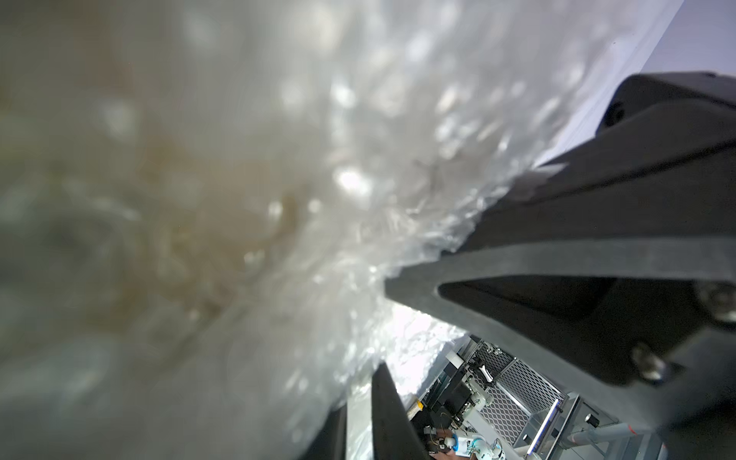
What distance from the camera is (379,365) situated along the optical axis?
0.088 metres

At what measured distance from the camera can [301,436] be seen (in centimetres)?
7.2

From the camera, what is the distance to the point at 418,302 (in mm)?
93

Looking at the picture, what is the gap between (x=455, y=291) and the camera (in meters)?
0.087

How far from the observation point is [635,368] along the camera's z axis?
6.9 cm

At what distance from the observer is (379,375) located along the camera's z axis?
3.27 inches

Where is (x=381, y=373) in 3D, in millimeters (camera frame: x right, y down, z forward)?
(6, 45, 84)

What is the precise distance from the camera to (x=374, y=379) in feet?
0.268

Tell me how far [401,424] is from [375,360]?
0.119 ft

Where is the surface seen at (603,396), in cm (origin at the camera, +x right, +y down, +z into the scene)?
(6.8, 4.5, 7.3)

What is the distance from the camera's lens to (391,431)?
6.3cm

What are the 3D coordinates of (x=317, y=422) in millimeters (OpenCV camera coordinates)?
(-12, 47, 66)

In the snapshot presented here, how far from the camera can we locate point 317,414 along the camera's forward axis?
69 millimetres
